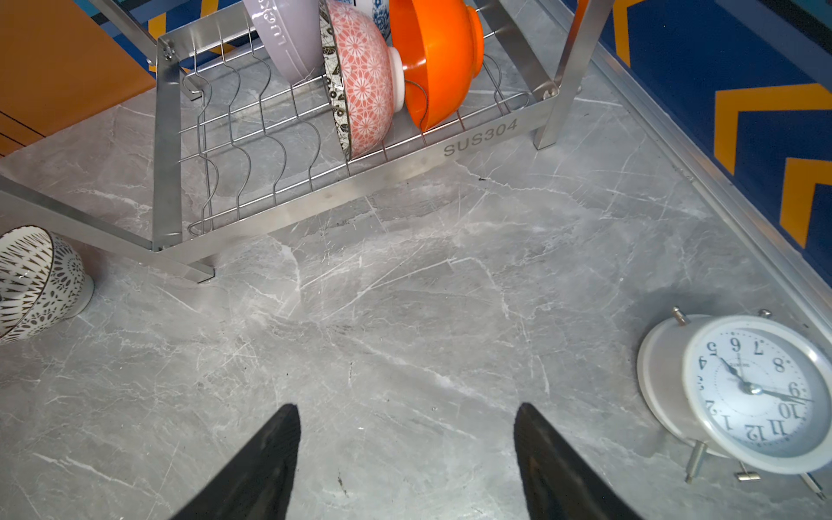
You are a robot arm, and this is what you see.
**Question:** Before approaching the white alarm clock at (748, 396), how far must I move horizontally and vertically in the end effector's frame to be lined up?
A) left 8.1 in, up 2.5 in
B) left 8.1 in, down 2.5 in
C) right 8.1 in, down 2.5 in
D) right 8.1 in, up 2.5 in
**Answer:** C) right 8.1 in, down 2.5 in

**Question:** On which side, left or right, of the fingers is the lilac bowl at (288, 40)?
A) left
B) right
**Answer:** A) left

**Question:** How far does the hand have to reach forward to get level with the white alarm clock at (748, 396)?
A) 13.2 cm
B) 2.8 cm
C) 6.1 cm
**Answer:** C) 6.1 cm

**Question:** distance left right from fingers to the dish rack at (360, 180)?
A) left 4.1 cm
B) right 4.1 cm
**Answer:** A) left 4.1 cm

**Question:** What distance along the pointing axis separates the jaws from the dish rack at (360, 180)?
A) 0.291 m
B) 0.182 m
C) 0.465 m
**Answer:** B) 0.182 m

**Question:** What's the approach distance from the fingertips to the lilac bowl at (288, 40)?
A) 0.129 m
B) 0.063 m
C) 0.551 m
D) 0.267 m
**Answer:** D) 0.267 m

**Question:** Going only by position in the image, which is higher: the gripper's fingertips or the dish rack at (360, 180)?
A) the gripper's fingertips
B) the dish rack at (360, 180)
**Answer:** B) the dish rack at (360, 180)

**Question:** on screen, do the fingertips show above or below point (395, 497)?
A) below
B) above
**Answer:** B) above

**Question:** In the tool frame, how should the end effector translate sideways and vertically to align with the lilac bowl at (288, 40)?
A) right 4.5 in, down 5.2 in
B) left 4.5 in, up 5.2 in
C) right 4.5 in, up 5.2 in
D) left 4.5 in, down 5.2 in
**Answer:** B) left 4.5 in, up 5.2 in

